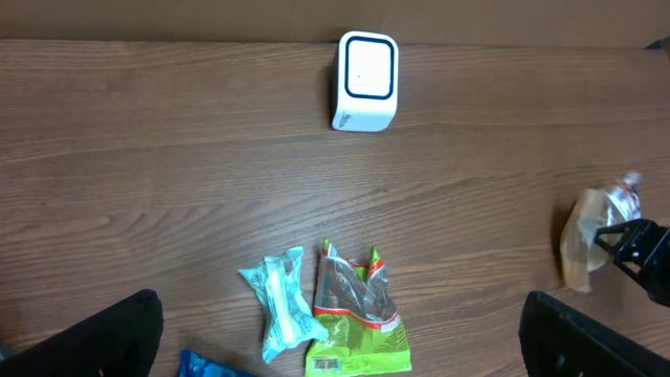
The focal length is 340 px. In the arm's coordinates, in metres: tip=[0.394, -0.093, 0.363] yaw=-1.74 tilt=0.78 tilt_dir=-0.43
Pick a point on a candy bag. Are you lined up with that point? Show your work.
Candy bag: at (273, 278)
Spot straight below the gripper: (262, 295)
Error right in the picture ≈ 0.011 m
Error up in the picture ≈ 0.020 m
Picture right, in the arm's axes = (cos(yaw), sin(yaw)) = (cos(-1.74), sin(-1.74)) = (-0.168, -0.986)
Picture up, in the arm's axes = (-sin(yaw), cos(yaw)) = (0.986, -0.168)
Move = error right * picture right + error up * picture up = 0.011 * (-0.168, -0.986) + 0.020 * (0.986, -0.168) = (0.018, -0.014) m
Goal = tip + move = (0.394, -0.093) + (0.018, -0.014) = (0.412, -0.107) m
Length of the move = sqrt(0.018^2 + (-0.014)^2) = 0.023 m
Lined up (within 0.02 m)? 0.023 >= 0.02, so no
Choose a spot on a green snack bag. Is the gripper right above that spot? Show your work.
Green snack bag: at (363, 349)
Spot straight below the gripper: (262, 295)
Error right in the picture ≈ 0.128 m
Error up in the picture ≈ -0.063 m
Picture right, in the arm's axes = (cos(yaw), sin(yaw)) = (cos(-1.74), sin(-1.74)) = (-0.168, -0.986)
Picture up, in the arm's axes = (-sin(yaw), cos(yaw)) = (0.986, -0.168)
Move = error right * picture right + error up * picture up = 0.128 * (-0.168, -0.986) + (-0.063) * (0.986, -0.168) = (-0.084, -0.116) m
Goal = tip + move = (0.394, -0.093) + (-0.084, -0.116) = (0.310, -0.209) m
Length of the move = sqrt((-0.084)^2 + (-0.116)^2) = 0.143 m
Lined up (within 0.02 m)? 0.143 >= 0.02, so no
